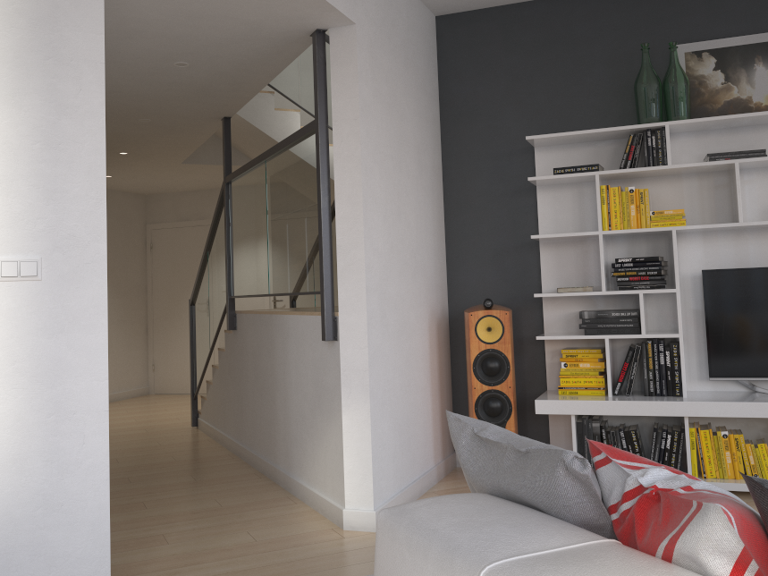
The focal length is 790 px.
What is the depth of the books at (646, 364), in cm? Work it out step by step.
Endpoints: (643, 341), (646, 395)
Actual size ≈ 31.8 cm
Size in pixels = √((646 - 643)² + (395 - 341)²) = 54 px
Distance from the camera = focal length × actual size / size in pixels = 790 × 31.8 / 54 = 465.2 cm
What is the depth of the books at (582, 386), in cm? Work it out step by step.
Endpoints: (559, 385), (605, 386)
Actual size ≈ 27.7 cm
Size in pixels = √((605 - 559)² + (386 - 385)²) = 46 px
Distance from the camera = focal length × actual size / size in pixels = 790 × 27.7 / 46 = 475.7 cm
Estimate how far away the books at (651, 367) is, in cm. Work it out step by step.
Endpoints: (649, 339), (653, 395)
Actual size ≈ 32.8 cm
Size in pixels = √((653 - 649)² + (395 - 339)²) = 56 px
Distance from the camera = focal length × actual size / size in pixels = 790 × 32.8 / 56 = 462.7 cm
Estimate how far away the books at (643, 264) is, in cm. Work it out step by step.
Endpoints: (611, 266), (668, 263)
Actual size ≈ 33.6 cm
Size in pixels = √((668 - 611)² + (266 - 263)²) = 57 px
Distance from the camera = focal length × actual size / size in pixels = 790 × 33.6 / 57 = 465.7 cm
